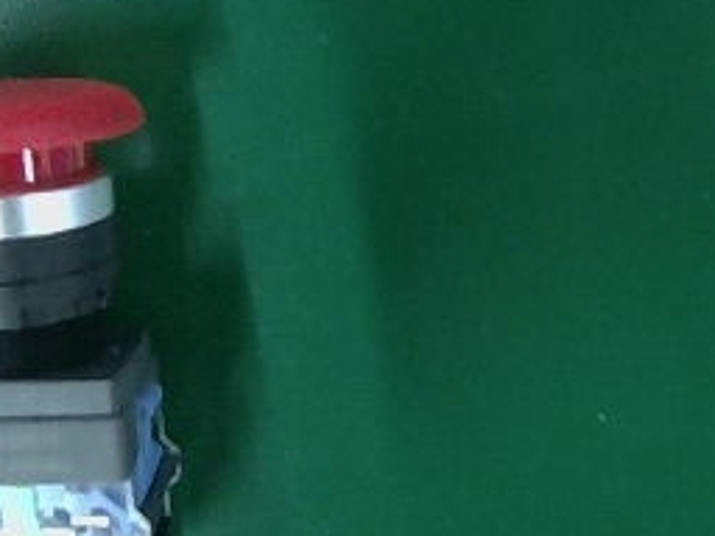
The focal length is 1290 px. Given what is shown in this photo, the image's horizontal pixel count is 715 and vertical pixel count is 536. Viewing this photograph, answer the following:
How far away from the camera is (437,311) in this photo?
0.20 metres

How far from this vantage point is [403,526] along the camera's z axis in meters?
0.21

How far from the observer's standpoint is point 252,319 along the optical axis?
20.3 centimetres

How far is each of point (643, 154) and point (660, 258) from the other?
0.054ft

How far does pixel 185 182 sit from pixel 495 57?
0.167ft

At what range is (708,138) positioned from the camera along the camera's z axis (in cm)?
19.6

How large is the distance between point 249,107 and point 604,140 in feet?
0.18

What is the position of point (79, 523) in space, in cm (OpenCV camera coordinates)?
(-4.0, 3.7, 18.7)

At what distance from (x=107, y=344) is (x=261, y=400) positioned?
0.03 meters

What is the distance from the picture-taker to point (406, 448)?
207mm

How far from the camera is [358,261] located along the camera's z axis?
0.20m

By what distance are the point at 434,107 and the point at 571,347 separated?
1.73 inches

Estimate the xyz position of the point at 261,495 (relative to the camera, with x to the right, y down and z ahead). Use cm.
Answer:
(-1.6, 3.7, 20.9)

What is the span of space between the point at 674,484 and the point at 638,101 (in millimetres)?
62

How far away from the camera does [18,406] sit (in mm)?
181

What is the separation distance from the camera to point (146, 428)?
0.19m

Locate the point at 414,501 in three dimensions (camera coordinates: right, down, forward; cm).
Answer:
(0.9, 3.8, 20.8)

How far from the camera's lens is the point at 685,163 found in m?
0.20
